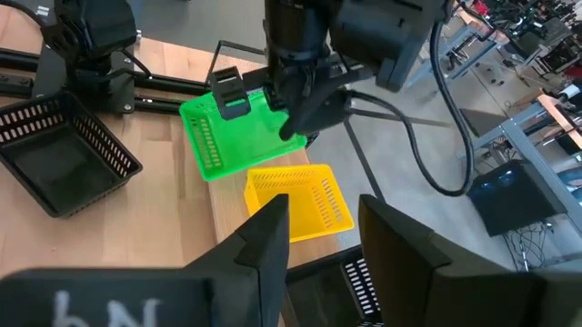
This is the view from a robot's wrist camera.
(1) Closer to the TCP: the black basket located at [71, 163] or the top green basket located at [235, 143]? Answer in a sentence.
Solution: The hand is nearer to either the black basket located at [71, 163] or the top green basket located at [235, 143], and that one is the top green basket.
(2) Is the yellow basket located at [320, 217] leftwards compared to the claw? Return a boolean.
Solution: False
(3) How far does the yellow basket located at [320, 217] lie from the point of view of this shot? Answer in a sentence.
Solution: The yellow basket located at [320, 217] sits 482 mm from the camera.
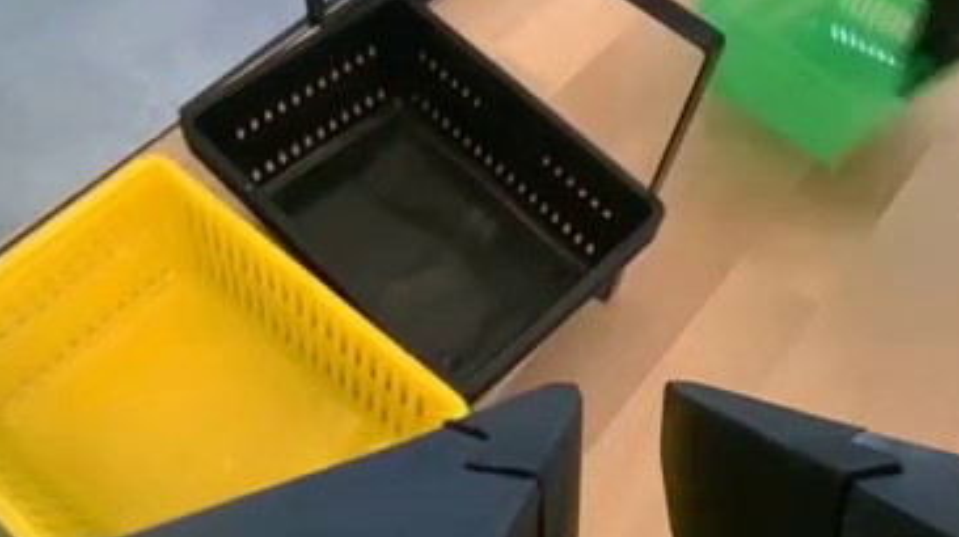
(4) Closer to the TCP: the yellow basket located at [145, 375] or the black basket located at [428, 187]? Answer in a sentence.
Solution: The hand is nearer to either the yellow basket located at [145, 375] or the black basket located at [428, 187], and that one is the yellow basket.
